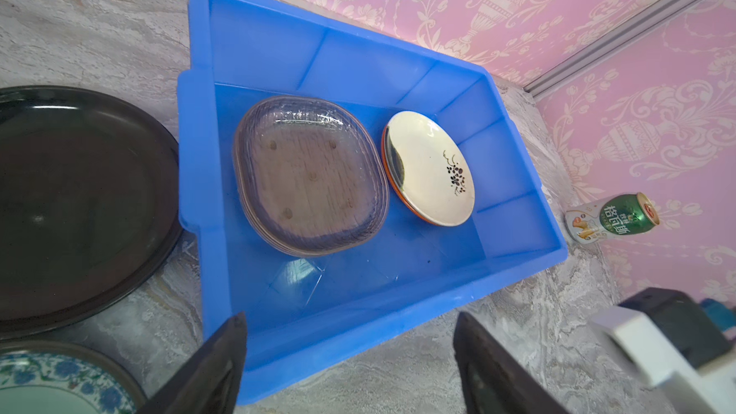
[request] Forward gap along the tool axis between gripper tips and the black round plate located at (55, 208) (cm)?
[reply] 9.4 centimeters
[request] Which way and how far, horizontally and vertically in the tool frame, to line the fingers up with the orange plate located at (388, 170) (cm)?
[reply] right by 4.5 centimeters, down by 5.5 centimeters
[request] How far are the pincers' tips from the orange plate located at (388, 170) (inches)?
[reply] 9.1 inches
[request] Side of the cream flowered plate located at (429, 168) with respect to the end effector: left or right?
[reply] right
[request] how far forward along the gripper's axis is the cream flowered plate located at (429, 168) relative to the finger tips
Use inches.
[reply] 10.8 inches
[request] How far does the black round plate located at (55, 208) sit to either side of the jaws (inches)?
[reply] left by 7.6 inches
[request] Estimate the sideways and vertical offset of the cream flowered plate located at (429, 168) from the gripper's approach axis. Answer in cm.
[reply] right by 11.1 centimeters, down by 8.0 centimeters
